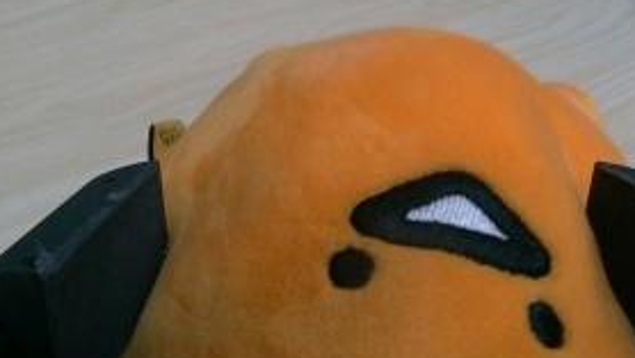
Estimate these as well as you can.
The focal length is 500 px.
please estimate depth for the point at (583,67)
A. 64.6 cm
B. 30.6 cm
B.
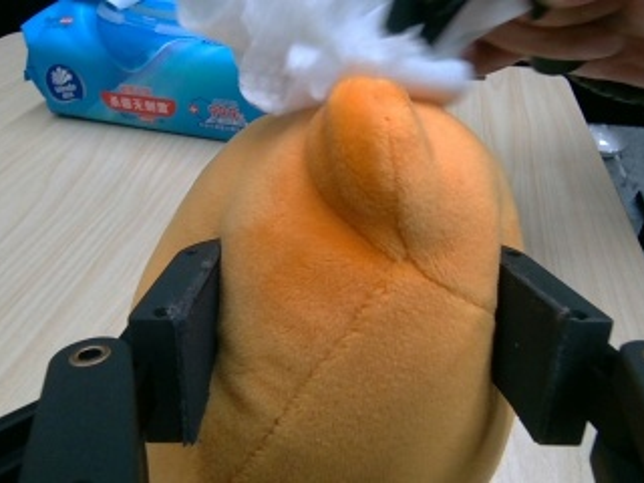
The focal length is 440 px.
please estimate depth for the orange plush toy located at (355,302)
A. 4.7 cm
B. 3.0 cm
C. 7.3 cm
C.
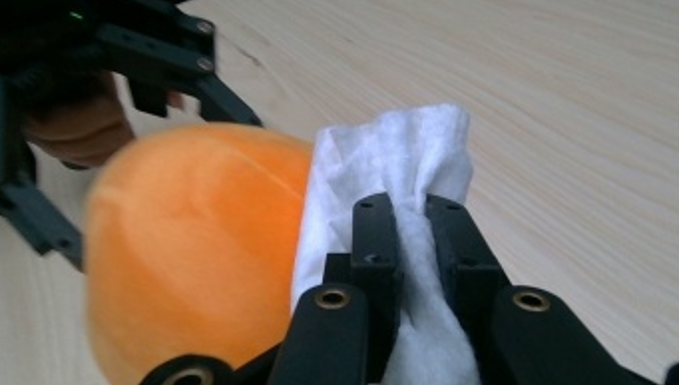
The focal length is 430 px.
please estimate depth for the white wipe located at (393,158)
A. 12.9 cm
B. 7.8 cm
A.
